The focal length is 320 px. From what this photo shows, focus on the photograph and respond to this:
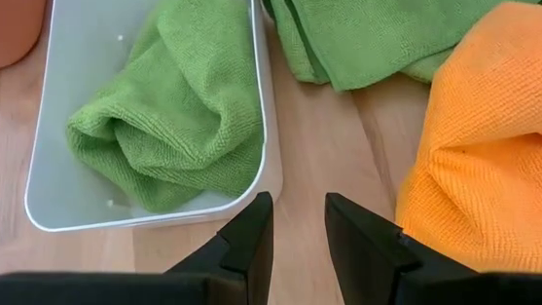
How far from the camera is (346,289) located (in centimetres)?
8.4

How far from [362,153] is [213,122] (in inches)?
4.09

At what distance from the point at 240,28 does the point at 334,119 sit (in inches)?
3.56

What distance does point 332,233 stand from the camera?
0.094m

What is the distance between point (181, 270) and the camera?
0.060m

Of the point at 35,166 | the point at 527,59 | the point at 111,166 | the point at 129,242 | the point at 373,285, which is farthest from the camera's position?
the point at 129,242

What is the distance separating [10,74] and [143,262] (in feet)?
0.871

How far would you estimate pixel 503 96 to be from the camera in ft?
0.445

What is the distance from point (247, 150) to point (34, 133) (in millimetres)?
230

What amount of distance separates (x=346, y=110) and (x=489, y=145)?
9.7cm

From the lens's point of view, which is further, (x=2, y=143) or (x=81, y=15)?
(x=2, y=143)

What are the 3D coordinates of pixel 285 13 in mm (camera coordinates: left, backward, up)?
(-11, -246, 108)

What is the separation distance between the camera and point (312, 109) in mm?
238

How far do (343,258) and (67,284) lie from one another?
0.224 feet

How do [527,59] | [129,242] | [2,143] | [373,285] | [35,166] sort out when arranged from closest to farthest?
[373,285] < [527,59] < [35,166] < [129,242] < [2,143]

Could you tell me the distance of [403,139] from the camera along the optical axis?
8.49 inches

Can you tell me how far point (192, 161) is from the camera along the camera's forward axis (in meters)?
0.185

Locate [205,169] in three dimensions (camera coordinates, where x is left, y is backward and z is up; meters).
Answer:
(0.041, -0.198, -0.010)

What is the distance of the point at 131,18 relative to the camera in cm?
27.1

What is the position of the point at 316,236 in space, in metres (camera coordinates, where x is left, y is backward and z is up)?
(-0.031, -0.210, -0.056)

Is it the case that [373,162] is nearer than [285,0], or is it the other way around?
[373,162]

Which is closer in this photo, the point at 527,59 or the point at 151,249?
the point at 527,59

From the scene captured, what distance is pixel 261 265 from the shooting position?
74 mm
